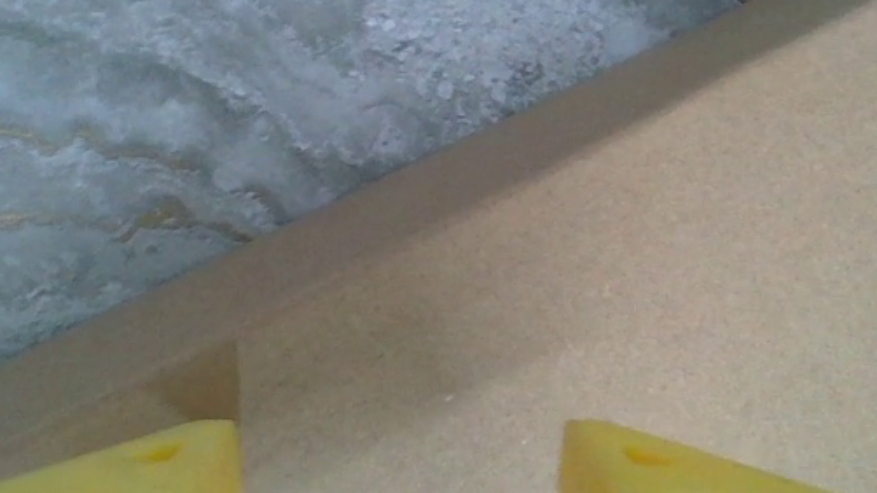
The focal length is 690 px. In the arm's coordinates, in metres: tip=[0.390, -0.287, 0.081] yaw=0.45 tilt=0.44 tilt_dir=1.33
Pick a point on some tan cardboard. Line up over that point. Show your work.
Tan cardboard: pixel (661, 270)
Spot straight below the gripper: (374, 419)
Error right in the image ≈ 0.051 m
Error up in the image ≈ 0.020 m
Image right, in the arm's axes = (cos(yaw), sin(yaw)) = (cos(0.45), sin(0.45)) = (0.900, 0.435)
Image up, in the arm's axes = (-sin(yaw), cos(yaw)) = (-0.435, 0.900)
Move = error right * image right + error up * image up = 0.051 * (0.900, 0.435) + 0.020 * (-0.435, 0.900) = (0.037, 0.040) m
Goal = tip + move = (0.390, -0.287) + (0.037, 0.040) = (0.427, -0.247) m
Distance to move = sqrt(0.037^2 + 0.040^2) = 0.054 m
Lined up before moving (within 0.02 m)? 0.054 >= 0.02, so no
